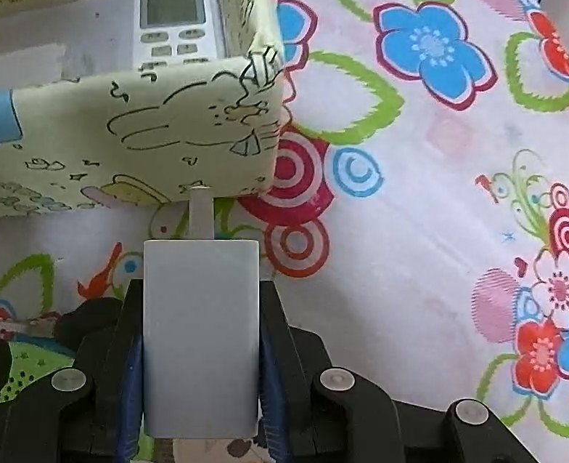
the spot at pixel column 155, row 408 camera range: 0.092 m
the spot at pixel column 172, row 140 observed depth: 0.149 m
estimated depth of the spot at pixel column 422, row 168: 0.225 m
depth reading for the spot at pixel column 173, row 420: 0.092 m
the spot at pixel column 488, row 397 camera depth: 0.192 m
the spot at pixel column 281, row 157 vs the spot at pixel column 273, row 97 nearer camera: the spot at pixel column 273, row 97
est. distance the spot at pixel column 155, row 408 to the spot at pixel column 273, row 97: 0.096 m
